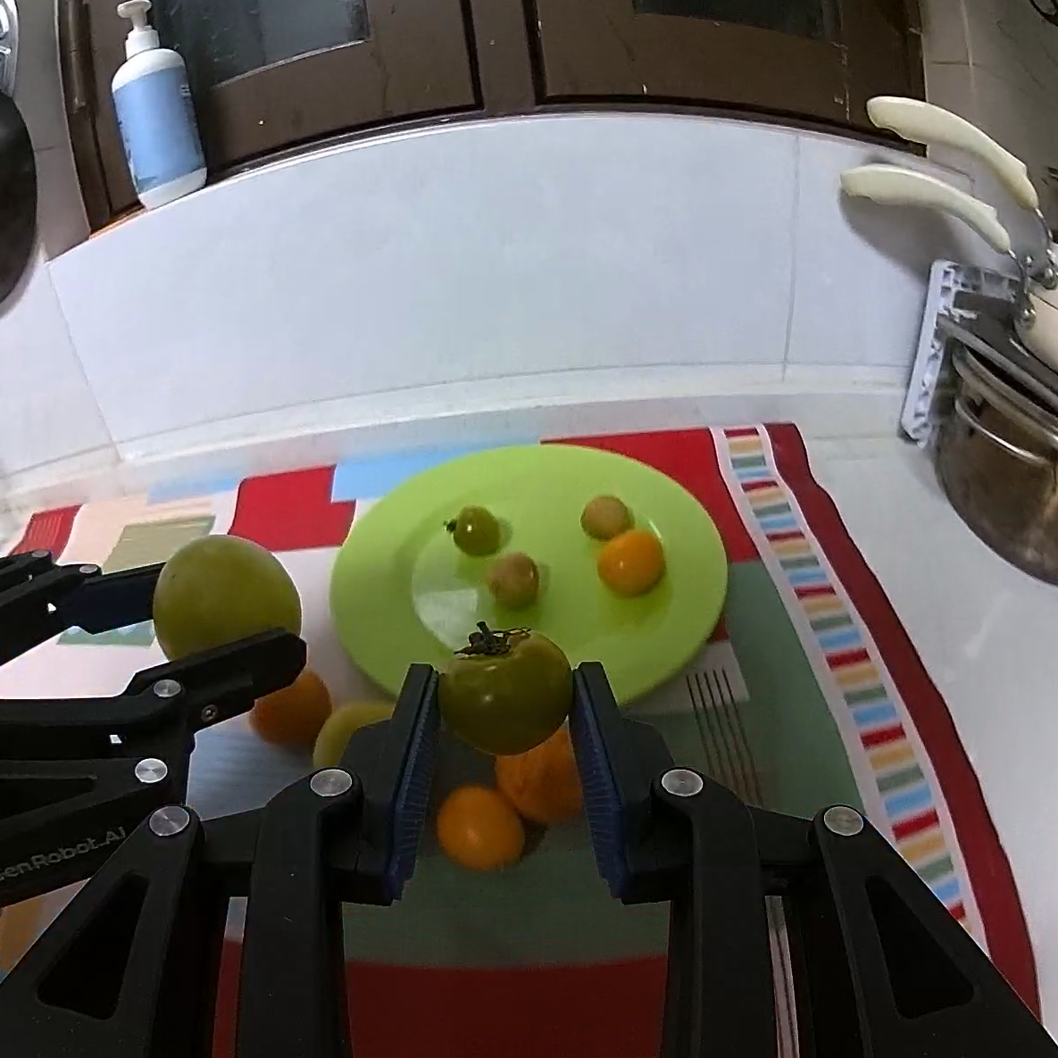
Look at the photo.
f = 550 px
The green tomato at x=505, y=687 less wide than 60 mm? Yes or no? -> yes
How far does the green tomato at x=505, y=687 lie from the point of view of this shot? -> 105 mm
